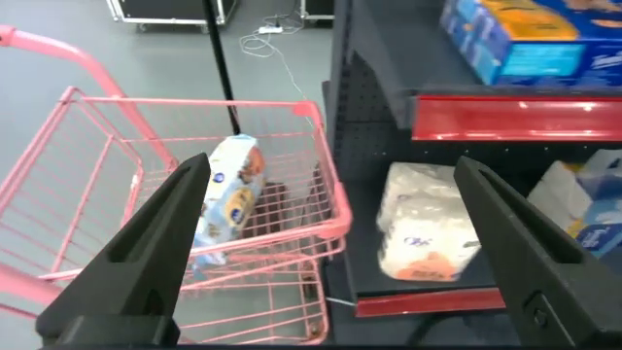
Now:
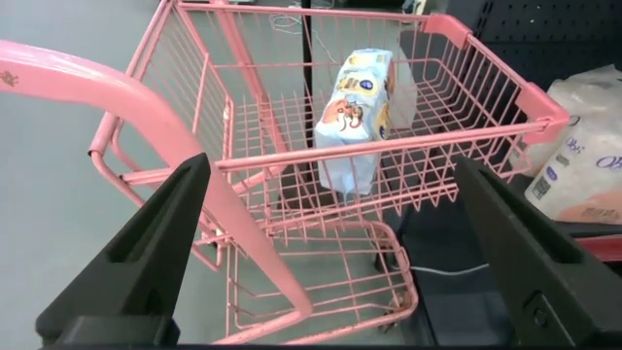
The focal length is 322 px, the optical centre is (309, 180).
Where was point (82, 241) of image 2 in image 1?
[45, 270]
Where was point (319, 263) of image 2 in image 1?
[251, 292]
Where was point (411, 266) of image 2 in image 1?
[327, 298]
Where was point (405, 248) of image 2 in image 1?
[324, 281]
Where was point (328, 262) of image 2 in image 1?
[260, 291]
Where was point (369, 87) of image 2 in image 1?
[220, 180]
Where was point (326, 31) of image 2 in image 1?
[293, 54]
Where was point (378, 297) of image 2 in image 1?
[297, 325]
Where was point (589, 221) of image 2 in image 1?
[421, 279]
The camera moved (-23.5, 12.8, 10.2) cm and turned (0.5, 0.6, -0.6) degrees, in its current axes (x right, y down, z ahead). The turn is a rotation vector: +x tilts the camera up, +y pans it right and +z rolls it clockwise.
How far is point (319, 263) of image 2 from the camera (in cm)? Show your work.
Same point in image 1: (251, 292)
Lens distortion: small
With the camera's turn undone = (251, 292) rotated by (-0.5, -0.6, 0.6) degrees = (246, 295)
Parallax in x = 246 − 319 = -73 px
Pixels from centre = 246 − 309 = -63 px
Depth = (focal length × move right − pixels from centre × move ahead) ÷ parallax = (322 × (-23.5) − (-63) × 10.2) ÷ (-73) = (-7567 − (-642.6)) ÷ (-73) = -6924.4 ÷ (-73) = 94.9 cm
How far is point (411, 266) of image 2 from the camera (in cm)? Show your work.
Same point in image 1: (327, 298)
Lens distortion: small
With the camera's turn undone = (327, 298) rotated by (-0.5, -0.6, 0.6) degrees = (322, 301)
Parallax in x = 322 − 411 = -89 px
Pixels from centre = 322 − 309 = 13 px
Depth = (focal length × move right − pixels from centre × move ahead) ÷ parallax = (322 × (-23.5) − 13 × 10.2) ÷ (-89) = (-7567 − 132.6) ÷ (-89) = -7699.6 ÷ (-89) = 86.5 cm
